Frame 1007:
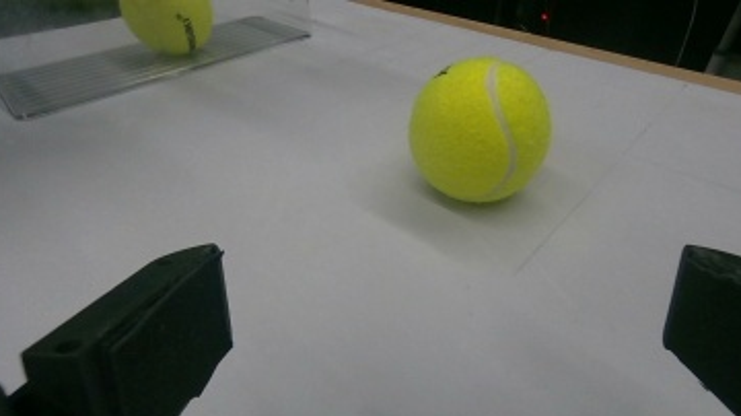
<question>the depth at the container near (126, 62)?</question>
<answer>Estimated at 0.329 metres.</answer>
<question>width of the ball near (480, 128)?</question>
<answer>Maybe 0.061 metres.</answer>
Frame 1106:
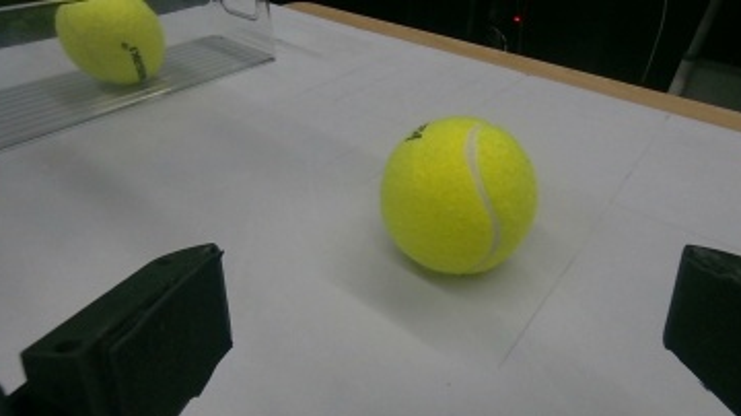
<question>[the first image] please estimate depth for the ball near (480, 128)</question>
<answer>0.182 metres, roughly.</answer>
